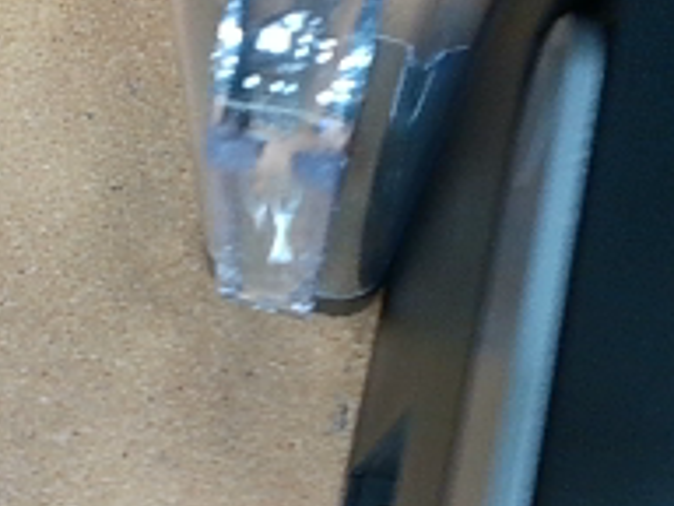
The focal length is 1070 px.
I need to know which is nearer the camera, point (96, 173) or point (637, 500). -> point (637, 500)
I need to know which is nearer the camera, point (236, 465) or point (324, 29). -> point (324, 29)
